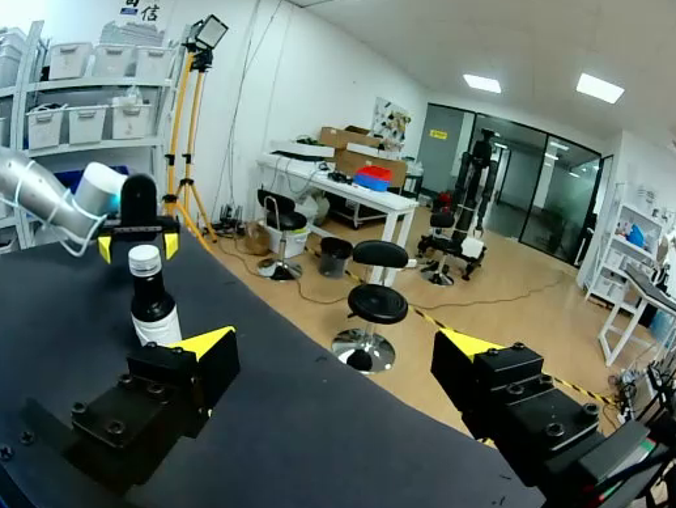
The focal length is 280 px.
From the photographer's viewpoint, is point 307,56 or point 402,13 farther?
point 307,56

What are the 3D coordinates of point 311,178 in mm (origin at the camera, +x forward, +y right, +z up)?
(2091, -205, 586)

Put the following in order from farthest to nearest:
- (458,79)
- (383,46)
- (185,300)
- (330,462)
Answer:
1. (458,79)
2. (383,46)
3. (185,300)
4. (330,462)

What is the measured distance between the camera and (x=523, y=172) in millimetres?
4032

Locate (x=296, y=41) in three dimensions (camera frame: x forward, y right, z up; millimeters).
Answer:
(2281, -455, 2264)

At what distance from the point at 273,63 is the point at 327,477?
3.038 meters

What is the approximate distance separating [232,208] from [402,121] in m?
3.336

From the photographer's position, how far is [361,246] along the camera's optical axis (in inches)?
57.36

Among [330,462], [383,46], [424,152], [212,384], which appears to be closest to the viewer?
[212,384]

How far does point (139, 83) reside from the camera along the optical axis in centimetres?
115.1

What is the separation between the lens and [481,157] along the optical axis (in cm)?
239.9

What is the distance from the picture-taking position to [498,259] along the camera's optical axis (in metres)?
3.314

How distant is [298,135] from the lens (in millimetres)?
2936

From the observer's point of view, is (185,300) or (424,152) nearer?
(185,300)

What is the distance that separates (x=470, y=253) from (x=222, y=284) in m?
2.603

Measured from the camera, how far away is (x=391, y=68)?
357.6 cm

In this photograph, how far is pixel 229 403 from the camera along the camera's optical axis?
12.71 inches

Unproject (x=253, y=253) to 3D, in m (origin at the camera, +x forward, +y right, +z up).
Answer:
(2.343, -0.746, 0.003)

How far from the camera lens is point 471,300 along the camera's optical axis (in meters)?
2.233

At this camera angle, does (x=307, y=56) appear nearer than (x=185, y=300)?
No

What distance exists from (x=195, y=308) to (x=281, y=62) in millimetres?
2784

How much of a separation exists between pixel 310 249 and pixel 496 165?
6.878ft

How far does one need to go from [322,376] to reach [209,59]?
6.750 feet
